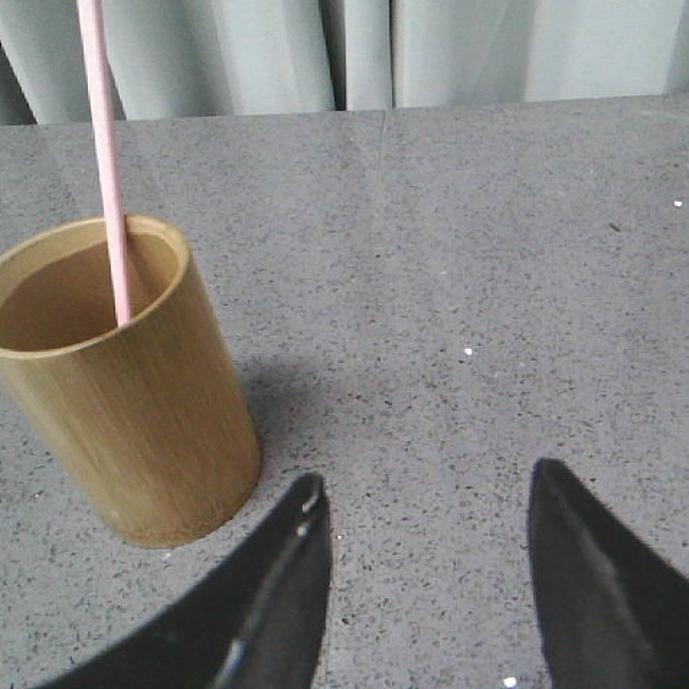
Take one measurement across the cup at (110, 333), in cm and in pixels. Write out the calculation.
Real size ≈ 14.7 cm
Edge pixels: (39, 234), (237, 511)
Apparent size = √((237 − 39)² + (511 − 234)²) = 340 px
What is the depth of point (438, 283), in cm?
45.1
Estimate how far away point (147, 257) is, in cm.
30.0
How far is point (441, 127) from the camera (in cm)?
59.4
